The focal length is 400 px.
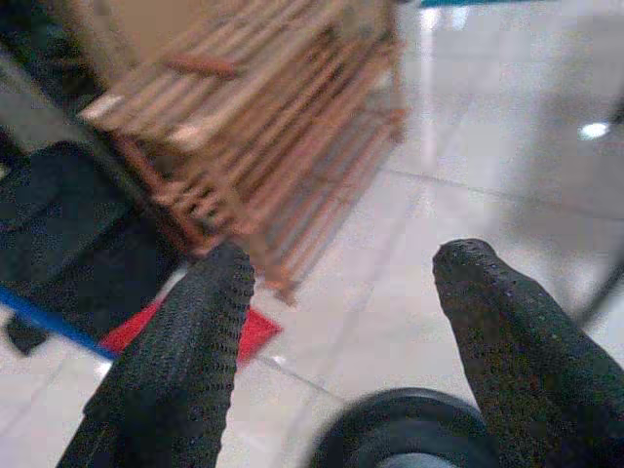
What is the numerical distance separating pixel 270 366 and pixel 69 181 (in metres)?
0.548

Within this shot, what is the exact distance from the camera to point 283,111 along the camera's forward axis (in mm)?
783

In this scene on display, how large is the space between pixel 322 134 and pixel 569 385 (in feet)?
2.233

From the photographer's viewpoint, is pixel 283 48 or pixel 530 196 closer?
pixel 283 48

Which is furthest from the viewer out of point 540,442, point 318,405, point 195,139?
point 318,405

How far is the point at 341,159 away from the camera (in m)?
0.938

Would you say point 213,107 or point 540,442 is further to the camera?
point 213,107

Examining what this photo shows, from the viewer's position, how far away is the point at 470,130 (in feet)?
3.122

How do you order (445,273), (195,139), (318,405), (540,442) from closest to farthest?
(540,442)
(445,273)
(195,139)
(318,405)

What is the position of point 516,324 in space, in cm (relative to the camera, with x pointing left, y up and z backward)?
(-3.5, -1.5, -6.8)

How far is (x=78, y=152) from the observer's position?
83.2 centimetres

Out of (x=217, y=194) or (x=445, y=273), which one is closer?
(x=445, y=273)

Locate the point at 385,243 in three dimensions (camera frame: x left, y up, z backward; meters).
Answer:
(-0.144, -0.017, -0.815)

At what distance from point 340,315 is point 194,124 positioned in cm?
44.3

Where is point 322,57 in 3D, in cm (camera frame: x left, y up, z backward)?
(-1.4, 36.2, -80.0)

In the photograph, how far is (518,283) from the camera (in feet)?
0.245

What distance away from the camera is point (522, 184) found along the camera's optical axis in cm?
83.6

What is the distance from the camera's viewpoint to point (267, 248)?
82.1 centimetres

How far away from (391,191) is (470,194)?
6.57 inches

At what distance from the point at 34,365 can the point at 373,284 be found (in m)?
0.731

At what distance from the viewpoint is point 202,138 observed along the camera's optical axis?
46.7 centimetres

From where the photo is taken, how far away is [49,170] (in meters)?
0.832
